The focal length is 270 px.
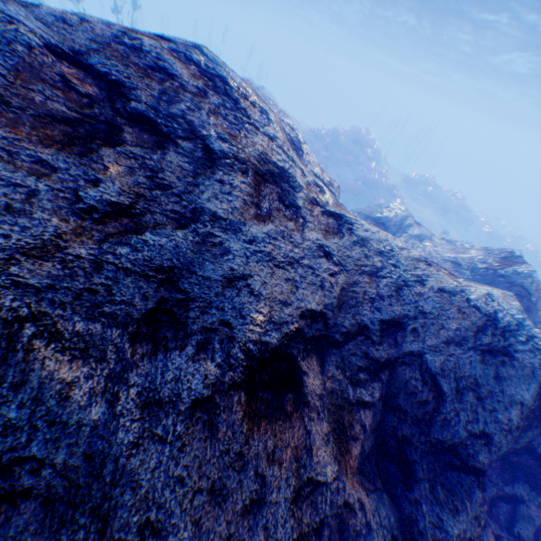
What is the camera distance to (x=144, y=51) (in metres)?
2.56

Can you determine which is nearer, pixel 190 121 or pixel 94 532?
pixel 94 532

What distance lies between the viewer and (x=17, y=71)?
1.89 m

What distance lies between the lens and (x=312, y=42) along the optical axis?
52.6m

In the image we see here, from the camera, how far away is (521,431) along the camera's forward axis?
11.0 ft

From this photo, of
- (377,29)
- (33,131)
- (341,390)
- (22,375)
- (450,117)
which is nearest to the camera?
(22,375)

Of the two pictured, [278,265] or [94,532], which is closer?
[94,532]

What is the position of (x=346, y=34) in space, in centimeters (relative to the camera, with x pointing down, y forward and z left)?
(-3095, 3544, -991)

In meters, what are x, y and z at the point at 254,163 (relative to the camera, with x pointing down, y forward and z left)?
(-1.08, 2.74, 0.16)

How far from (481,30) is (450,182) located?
51433 millimetres

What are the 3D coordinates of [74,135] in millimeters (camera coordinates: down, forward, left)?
(-991, 1987, 1438)

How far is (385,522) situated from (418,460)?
0.79 m

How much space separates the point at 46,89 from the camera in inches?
77.8

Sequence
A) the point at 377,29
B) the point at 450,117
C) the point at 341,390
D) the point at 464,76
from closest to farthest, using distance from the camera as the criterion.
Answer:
1. the point at 341,390
2. the point at 377,29
3. the point at 464,76
4. the point at 450,117

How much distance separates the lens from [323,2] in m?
27.2

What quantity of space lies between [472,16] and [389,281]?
969 inches

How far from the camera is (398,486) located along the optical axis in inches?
116

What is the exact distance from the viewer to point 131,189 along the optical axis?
2016 mm

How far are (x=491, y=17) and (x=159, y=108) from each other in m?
24.8

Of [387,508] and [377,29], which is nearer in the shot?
[387,508]

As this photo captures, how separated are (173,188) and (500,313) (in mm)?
4241

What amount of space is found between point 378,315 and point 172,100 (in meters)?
3.11

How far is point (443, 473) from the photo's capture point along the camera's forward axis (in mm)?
2910
